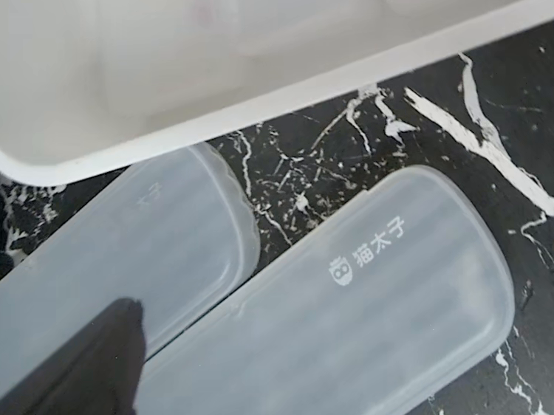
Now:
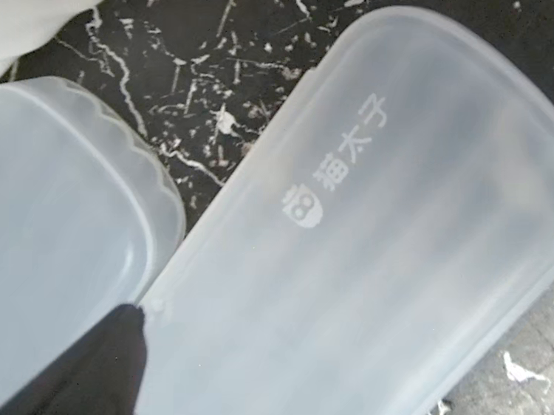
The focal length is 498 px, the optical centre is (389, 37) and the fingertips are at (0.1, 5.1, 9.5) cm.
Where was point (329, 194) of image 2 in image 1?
[359, 268]
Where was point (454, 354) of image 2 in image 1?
[408, 397]
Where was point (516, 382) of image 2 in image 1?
out of view
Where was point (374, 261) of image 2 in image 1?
[373, 319]
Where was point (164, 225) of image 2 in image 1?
[249, 256]
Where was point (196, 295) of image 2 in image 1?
[260, 307]
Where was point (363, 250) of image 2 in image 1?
[368, 310]
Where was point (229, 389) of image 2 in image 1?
[260, 378]
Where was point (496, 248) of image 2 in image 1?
[448, 333]
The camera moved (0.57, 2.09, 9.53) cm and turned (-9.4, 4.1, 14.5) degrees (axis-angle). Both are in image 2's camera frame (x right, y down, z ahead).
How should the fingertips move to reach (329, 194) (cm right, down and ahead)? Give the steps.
Match in image 1: (359, 268)
Lens distortion: small, but non-square pixels can throw off triangulation
Depth ≈ 13.1 cm
Right of the camera ≈ -1.6 cm
Down from the camera ≈ 3.9 cm
Offset = (right, down, depth) − fingertips = (-1.6, 3.9, 13.1) − (0.1, 5.1, 9.5) = (-1.7, -1.2, 3.6) cm
If I closed now, would that point be between the fingertips? no
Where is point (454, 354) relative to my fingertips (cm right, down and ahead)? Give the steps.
Match in image 1: (408, 397)
Lens distortion: small, but non-square pixels can throw off triangulation
Depth ≈ 13.4 cm
Right of the camera ≈ 1.8 cm
Down from the camera ≈ 8.0 cm
Offset = (right, down, depth) − fingertips = (1.8, 8.0, 13.4) − (0.1, 5.1, 9.5) = (1.7, 2.9, 3.9) cm
If I closed now, would that point be between the fingertips? no
